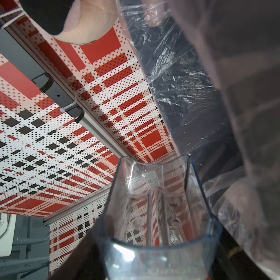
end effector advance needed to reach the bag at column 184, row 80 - 0.182 m
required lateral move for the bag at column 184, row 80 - right
